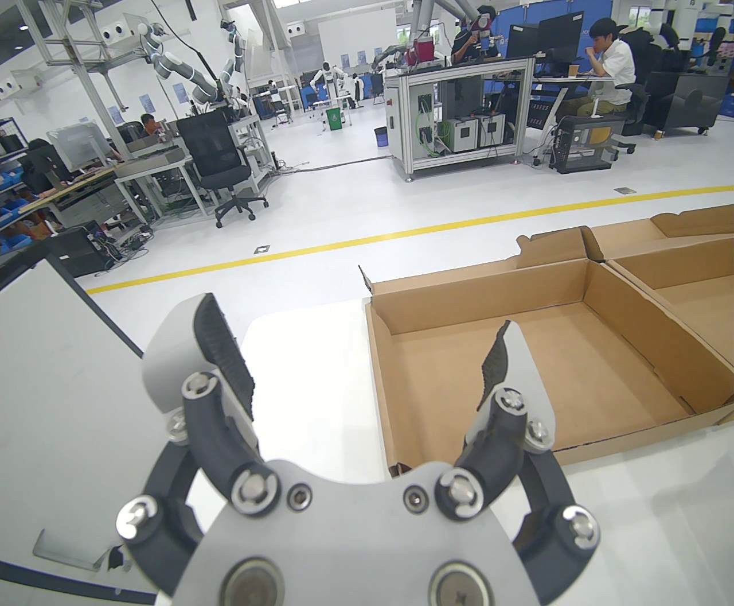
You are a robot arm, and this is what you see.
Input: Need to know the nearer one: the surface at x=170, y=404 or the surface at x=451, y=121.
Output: the surface at x=170, y=404
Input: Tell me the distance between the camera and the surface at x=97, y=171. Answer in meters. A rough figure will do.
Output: 2.9 metres
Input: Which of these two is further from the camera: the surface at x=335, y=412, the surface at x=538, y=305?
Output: the surface at x=538, y=305
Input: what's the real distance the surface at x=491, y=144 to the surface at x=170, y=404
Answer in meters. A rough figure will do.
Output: 3.6 metres
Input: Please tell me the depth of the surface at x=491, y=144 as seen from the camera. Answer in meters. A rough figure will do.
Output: 2.8 metres
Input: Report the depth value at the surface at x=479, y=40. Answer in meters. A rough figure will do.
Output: 2.6 metres
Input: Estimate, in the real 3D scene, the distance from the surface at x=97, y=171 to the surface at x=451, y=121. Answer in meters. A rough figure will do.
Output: 3.9 metres
